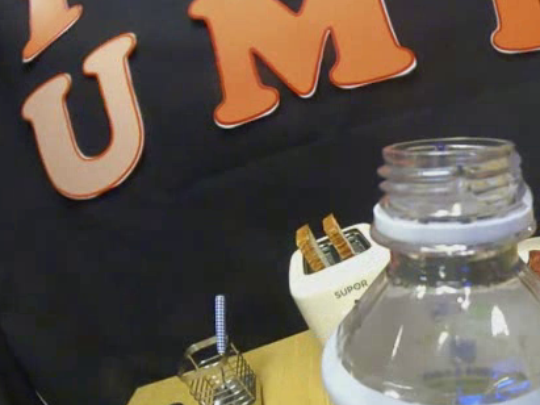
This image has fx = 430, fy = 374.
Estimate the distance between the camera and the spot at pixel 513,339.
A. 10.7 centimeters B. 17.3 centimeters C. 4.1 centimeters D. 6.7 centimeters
D.
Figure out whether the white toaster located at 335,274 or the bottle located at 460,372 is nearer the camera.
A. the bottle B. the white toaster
A.
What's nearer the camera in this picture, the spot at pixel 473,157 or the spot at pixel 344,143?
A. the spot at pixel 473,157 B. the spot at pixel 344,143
A.
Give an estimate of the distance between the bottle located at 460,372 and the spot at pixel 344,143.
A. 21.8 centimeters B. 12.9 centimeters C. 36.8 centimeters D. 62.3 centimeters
D.
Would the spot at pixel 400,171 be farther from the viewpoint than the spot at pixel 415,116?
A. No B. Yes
A.
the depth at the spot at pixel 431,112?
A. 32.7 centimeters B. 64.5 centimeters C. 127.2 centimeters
B.
